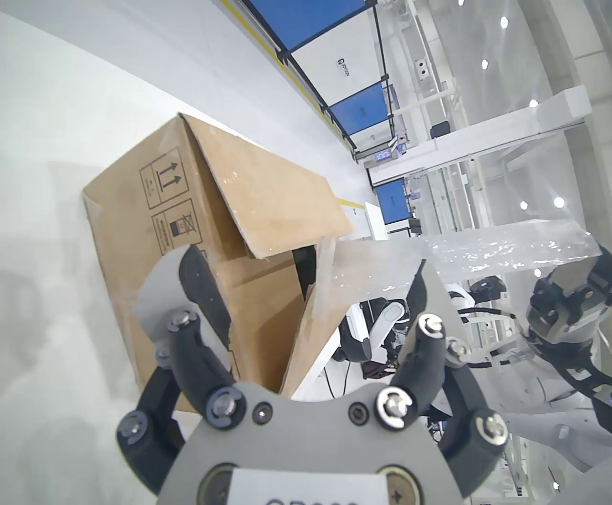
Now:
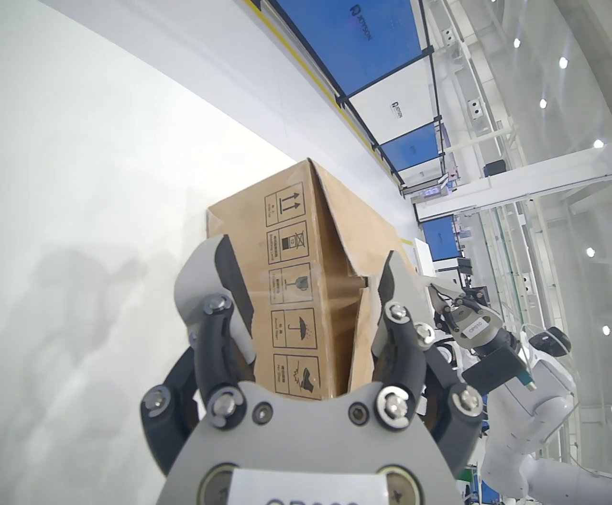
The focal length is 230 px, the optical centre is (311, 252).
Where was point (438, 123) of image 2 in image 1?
[385, 84]
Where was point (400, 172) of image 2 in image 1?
[352, 136]
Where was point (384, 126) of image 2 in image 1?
[331, 85]
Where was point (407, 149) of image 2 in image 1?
[356, 111]
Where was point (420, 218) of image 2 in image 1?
[374, 182]
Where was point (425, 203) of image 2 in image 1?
[378, 167]
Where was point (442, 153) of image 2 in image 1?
[390, 115]
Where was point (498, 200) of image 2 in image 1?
[443, 161]
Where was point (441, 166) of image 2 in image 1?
[390, 128]
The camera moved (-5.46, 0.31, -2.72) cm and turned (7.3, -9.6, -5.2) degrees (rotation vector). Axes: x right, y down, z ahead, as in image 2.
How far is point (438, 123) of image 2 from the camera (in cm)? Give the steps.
Match in image 1: (385, 84)
Lens distortion: small
Without the rotation = (385, 84) rotated by (-7.3, 9.6, 5.2) degrees = (436, 124)
Shift in x = 436 - 438 = -2 px, too small to triangulate
Depth ~ 348.8 cm
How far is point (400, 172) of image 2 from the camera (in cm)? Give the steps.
Match in image 1: (352, 136)
Lens distortion: small
Without the rotation = (352, 136) rotated by (-7.3, 9.6, 5.2) degrees = (399, 172)
Shift in x = 399 - 400 = -1 px, too small to triangulate
Depth ~ 490.7 cm
